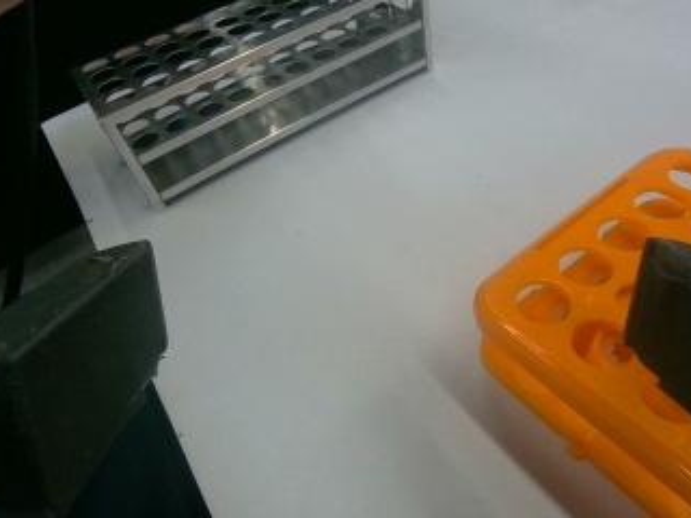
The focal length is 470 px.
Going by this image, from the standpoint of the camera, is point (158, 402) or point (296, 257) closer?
point (158, 402)

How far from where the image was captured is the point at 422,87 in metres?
0.37

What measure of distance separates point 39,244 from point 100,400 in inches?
60.69

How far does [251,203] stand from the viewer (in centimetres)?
30.8

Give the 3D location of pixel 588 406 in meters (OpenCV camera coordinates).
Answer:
(0.071, 0.043, 0.134)

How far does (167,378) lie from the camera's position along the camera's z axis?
8.93 inches

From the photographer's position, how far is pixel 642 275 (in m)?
0.08

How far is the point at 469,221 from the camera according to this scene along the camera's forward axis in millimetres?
257

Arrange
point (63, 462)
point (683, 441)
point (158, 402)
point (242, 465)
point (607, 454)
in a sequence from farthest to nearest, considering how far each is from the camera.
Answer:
point (158, 402) → point (242, 465) → point (607, 454) → point (683, 441) → point (63, 462)

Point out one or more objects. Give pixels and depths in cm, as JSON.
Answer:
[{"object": "steel rack", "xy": [251, 91], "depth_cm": 32.7}, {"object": "orange rack", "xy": [597, 324], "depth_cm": 14.7}]

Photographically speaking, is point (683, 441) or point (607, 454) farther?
point (607, 454)

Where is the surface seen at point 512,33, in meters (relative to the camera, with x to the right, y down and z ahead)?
(0.145, -0.195, 0.399)

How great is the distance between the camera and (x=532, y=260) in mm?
169

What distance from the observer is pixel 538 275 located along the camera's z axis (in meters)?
0.16

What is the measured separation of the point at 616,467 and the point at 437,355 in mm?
81

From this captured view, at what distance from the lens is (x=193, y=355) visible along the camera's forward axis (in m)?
0.23

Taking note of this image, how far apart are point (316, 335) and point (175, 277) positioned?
10.1 cm

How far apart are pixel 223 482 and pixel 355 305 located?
0.10 m
